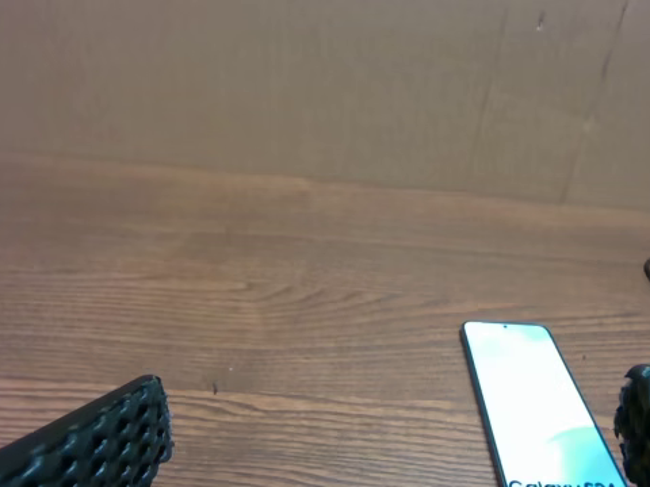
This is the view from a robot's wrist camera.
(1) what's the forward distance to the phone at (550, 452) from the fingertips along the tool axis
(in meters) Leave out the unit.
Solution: 0.116
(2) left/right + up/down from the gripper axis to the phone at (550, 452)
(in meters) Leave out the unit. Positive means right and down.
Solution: 0.105, 0.163
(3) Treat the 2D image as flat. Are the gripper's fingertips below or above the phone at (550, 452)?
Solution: above
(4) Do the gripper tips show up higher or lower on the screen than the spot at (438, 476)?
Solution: higher
